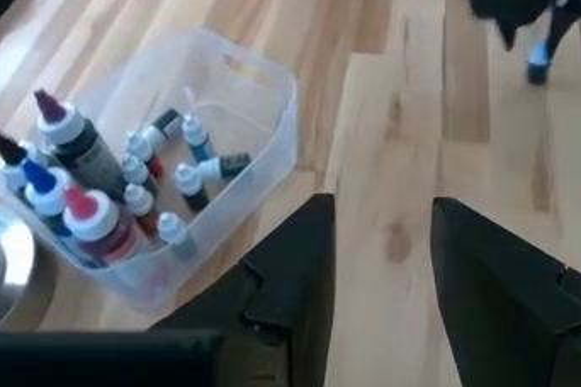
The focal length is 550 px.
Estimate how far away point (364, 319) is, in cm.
38.1
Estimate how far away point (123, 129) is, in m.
0.51
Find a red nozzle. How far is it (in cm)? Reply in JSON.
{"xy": [53, 112], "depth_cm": 36.6}
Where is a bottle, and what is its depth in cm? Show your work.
Location: (78, 148)
Edges: (58, 159), (98, 133)
Size in the image = √((98 − 58)² + (159 − 133)²) = 48 px
Actual size ≈ 3.1 cm
Depth = focal length × actual size ÷ size in the image = 550 × 3.1 ÷ 48 = 35.5 cm
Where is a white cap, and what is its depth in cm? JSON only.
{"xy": [170, 224], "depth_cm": 38.1}
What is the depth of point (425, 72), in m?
0.53
